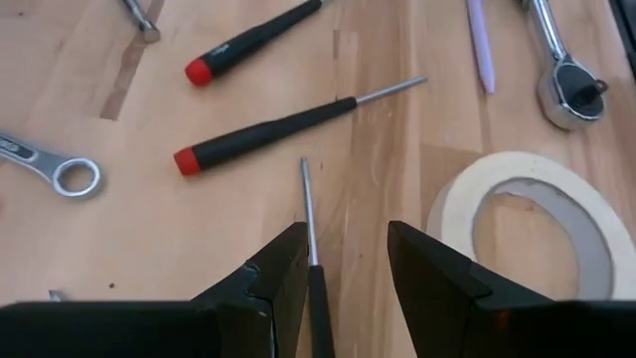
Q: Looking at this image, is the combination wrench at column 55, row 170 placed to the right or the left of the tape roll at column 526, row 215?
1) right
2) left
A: 2
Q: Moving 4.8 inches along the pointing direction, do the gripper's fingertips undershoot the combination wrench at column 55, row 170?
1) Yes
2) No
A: 2
